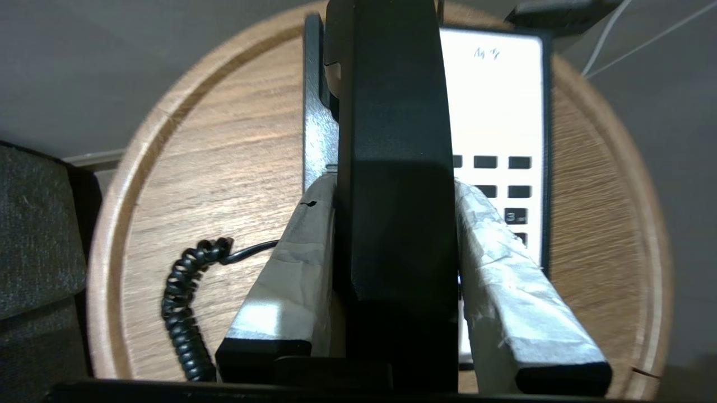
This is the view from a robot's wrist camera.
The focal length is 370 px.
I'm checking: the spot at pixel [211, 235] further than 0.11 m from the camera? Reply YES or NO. YES.
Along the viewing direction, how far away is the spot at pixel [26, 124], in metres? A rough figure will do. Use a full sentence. The spot at pixel [26, 124] sits 0.53 m from the camera.
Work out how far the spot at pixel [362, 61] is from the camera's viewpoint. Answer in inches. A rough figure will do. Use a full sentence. The camera sees the spot at pixel [362, 61] at a depth of 4 in.
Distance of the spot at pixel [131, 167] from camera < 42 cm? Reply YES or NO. YES.
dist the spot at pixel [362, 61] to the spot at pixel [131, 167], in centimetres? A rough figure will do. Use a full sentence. The Euclidean distance from the spot at pixel [362, 61] to the spot at pixel [131, 167] measures 20 cm.
